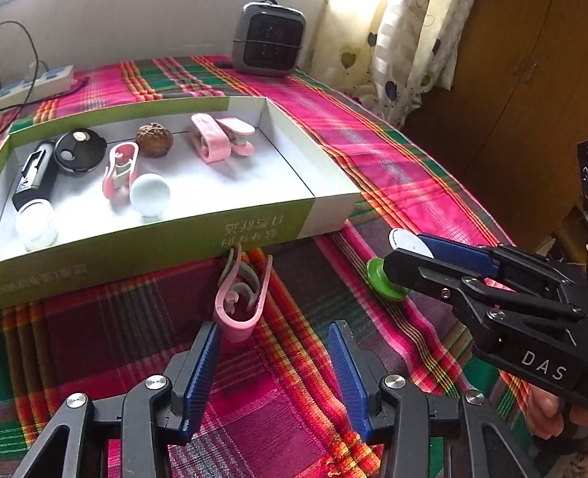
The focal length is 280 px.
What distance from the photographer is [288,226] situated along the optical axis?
161 mm

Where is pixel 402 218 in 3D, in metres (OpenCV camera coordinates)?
(0.095, -0.019, 0.233)

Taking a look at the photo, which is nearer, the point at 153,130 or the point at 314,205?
the point at 314,205

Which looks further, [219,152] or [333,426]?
[219,152]

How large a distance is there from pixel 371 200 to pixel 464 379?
0.528 ft

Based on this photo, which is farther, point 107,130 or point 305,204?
point 107,130

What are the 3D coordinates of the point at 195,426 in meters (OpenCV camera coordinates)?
(-0.029, 0.057, 0.067)

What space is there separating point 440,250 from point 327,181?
91 mm

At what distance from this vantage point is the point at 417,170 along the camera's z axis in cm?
31.9

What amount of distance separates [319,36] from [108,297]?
800 mm

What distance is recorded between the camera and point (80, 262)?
9.9cm

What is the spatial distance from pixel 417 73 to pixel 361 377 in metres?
0.99

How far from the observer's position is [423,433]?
5.2 cm

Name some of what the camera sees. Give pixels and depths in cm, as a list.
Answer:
- box (147, 238): 11.3 cm

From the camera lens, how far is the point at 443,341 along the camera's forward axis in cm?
15.7

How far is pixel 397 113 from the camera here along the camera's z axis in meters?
0.88

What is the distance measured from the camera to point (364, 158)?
0.29 metres

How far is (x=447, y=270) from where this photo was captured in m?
0.12
